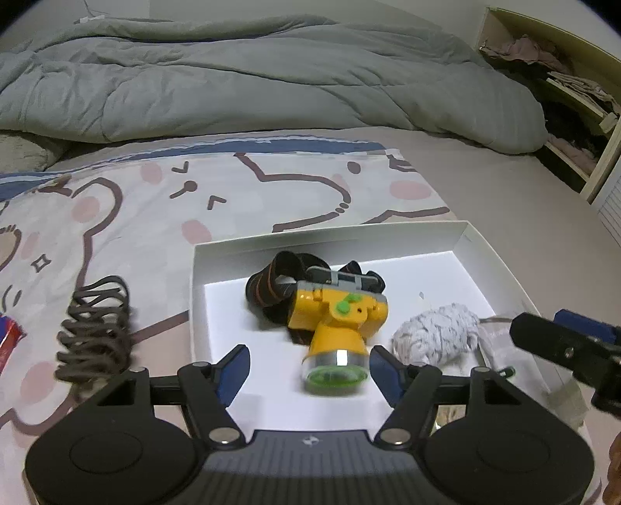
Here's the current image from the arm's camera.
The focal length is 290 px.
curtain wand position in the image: can't see any curtain wand
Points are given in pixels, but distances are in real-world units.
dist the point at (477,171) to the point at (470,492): 0.704 meters
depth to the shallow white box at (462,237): 0.321 meters
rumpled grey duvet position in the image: (252,78)
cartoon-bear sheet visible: true
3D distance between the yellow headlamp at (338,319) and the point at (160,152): 0.383 meters
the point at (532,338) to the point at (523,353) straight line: 0.172 meters
